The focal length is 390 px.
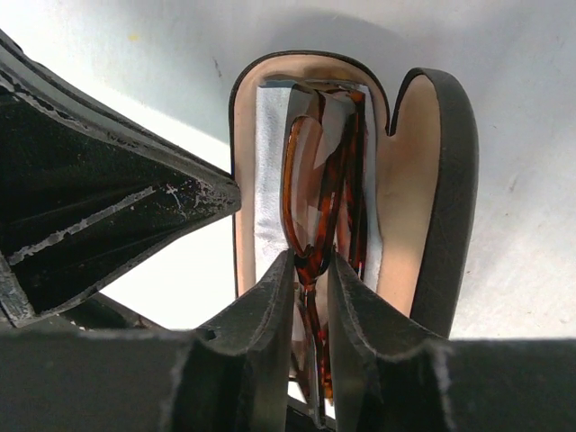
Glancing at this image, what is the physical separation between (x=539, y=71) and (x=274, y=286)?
11.7cm

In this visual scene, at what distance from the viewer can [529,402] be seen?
0.094 ft

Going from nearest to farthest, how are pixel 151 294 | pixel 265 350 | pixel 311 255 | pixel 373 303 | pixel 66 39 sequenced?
pixel 265 350, pixel 373 303, pixel 311 255, pixel 66 39, pixel 151 294

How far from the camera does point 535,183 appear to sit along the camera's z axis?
0.14 meters

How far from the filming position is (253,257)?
17.0 cm

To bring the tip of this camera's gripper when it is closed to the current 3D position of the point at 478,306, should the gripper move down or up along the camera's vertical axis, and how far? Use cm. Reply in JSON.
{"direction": "down", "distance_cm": 2.5}

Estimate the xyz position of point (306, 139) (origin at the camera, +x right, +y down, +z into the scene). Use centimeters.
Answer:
(0.7, -2.8, 14.1)

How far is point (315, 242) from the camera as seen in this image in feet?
0.47

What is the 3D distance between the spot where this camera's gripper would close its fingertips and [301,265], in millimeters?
6

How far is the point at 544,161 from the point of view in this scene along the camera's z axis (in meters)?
0.14

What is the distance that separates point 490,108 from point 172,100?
5.42 inches

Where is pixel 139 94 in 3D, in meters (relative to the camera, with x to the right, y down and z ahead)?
(-0.071, -0.058, 0.190)

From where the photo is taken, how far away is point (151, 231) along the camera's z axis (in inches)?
5.60

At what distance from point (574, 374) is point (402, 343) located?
0.132ft

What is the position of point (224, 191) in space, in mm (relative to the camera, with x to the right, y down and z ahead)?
(-24, -10, 153)

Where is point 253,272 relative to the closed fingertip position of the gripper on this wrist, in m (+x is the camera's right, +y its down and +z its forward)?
(-0.024, 0.008, 0.024)

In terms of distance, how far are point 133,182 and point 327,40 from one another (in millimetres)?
89

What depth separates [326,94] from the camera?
0.454 feet

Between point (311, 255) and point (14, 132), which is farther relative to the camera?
point (311, 255)

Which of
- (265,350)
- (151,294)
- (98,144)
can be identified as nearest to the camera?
(265,350)

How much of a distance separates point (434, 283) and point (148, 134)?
0.10 m

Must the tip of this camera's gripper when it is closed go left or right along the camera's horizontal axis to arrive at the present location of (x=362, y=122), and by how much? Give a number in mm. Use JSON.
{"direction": "right", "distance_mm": 18}

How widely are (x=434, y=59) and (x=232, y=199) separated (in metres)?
0.09

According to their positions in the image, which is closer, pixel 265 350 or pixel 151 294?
pixel 265 350

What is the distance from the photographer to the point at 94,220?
126 mm

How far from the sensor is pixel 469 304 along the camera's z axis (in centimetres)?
17.5

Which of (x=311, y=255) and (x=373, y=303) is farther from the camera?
(x=311, y=255)
